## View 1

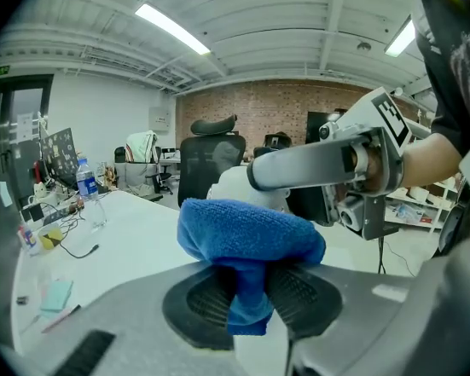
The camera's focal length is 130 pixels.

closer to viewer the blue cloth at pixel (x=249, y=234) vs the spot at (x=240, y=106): the blue cloth at pixel (x=249, y=234)
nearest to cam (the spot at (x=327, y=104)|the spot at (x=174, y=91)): the spot at (x=327, y=104)
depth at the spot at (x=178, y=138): 3.52 m
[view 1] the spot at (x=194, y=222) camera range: 0.08 m
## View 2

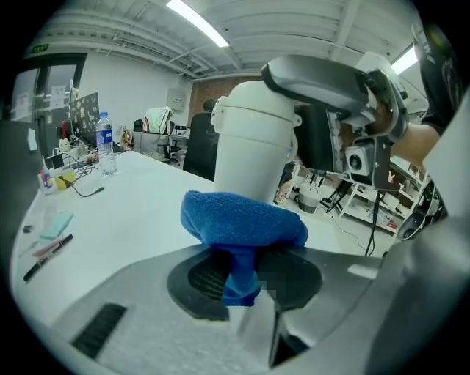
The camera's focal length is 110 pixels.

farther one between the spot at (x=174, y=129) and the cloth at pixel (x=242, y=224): the spot at (x=174, y=129)
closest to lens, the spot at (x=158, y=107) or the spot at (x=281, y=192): the spot at (x=158, y=107)
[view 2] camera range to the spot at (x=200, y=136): 0.80 m
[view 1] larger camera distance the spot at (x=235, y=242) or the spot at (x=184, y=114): the spot at (x=184, y=114)
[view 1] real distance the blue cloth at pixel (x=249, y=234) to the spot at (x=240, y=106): 3.18 m
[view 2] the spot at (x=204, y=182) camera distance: 0.37 m
